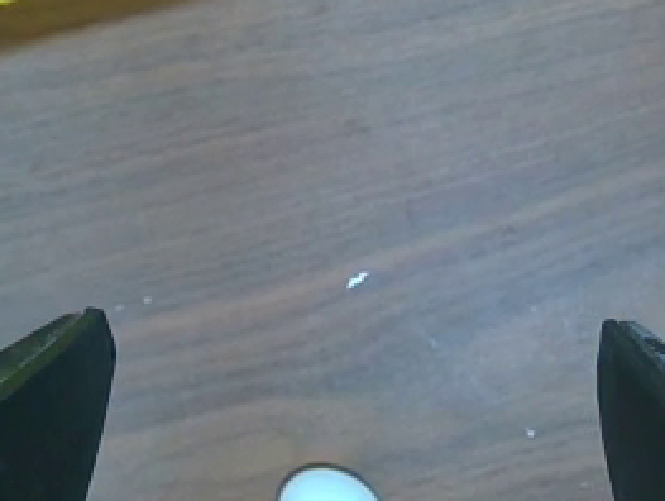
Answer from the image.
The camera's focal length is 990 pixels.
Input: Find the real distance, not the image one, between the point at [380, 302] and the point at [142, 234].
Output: I get 87 millimetres.
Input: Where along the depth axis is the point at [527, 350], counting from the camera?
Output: 368 millimetres.
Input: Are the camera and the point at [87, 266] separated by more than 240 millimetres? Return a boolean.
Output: True
